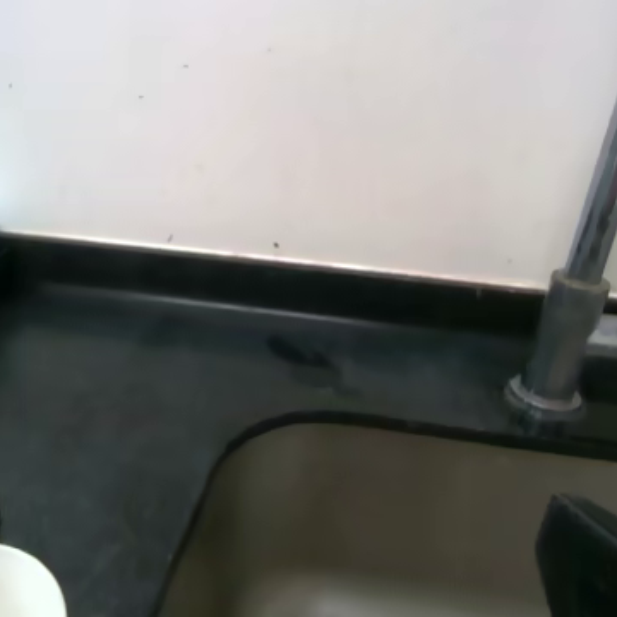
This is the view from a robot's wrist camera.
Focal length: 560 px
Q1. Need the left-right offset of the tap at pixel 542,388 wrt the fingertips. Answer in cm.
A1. 18.9 to the right

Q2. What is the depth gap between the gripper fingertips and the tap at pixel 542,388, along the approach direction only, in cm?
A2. 25.4

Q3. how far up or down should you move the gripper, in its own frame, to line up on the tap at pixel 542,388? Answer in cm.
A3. 16.0 down

